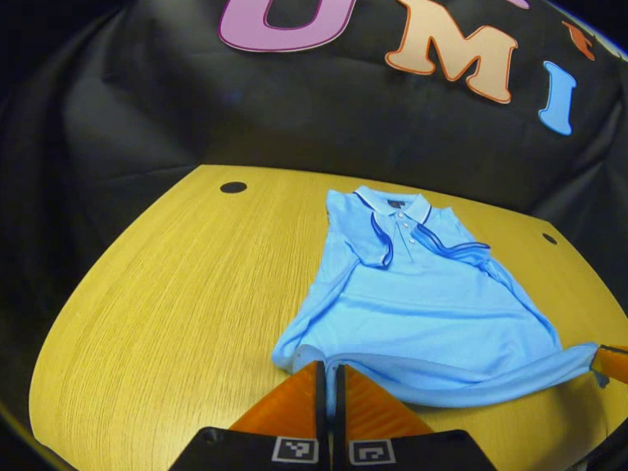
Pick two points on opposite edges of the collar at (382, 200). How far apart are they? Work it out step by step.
True size ≈ 15.0 cm
Opposite edges: (355, 194), (430, 211)
Apparent size = sqrt((430 - 355)^2 + (211 - 194)^2) = 77 px
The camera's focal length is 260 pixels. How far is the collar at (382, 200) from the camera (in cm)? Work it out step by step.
Distance = focal length * true size / apparent size = 260 * 15.0 / 77 = 50.6 cm
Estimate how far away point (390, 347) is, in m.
0.236
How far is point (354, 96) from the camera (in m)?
0.435
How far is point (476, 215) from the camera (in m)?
0.530
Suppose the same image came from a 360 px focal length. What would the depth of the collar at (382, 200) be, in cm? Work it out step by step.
Distance = focal length * true size / apparent size = 360 * 15.0 / 77 = 70.1 cm
